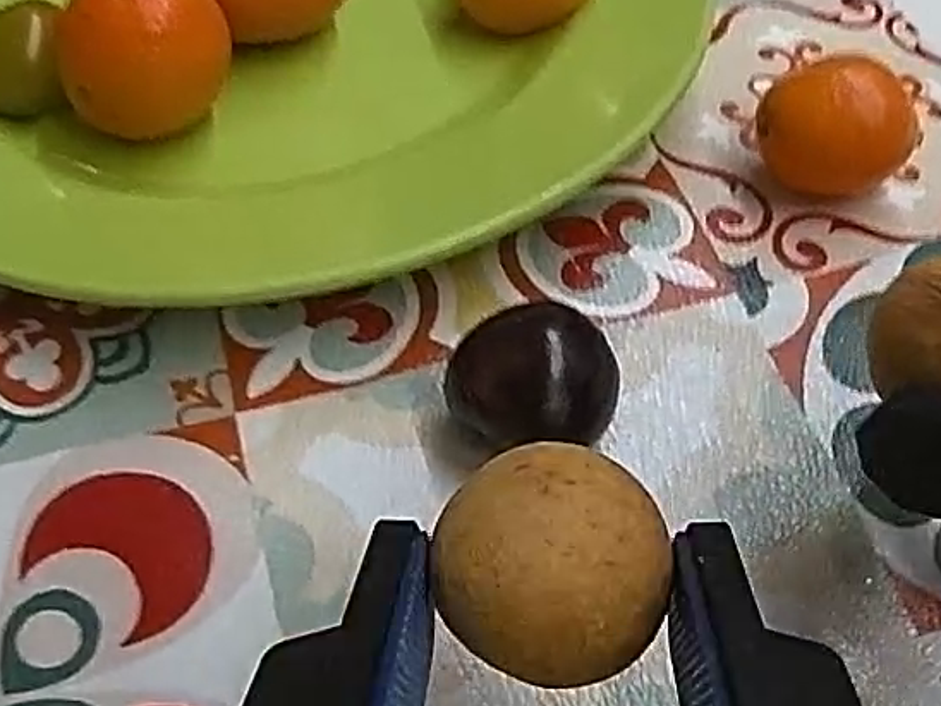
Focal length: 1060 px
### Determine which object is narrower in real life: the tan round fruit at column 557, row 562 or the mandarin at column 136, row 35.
tan round fruit

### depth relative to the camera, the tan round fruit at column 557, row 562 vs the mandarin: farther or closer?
closer

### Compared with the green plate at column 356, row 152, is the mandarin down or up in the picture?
up

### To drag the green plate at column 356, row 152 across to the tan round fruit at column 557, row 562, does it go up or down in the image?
down

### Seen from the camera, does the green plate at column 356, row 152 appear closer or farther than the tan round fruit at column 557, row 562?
farther

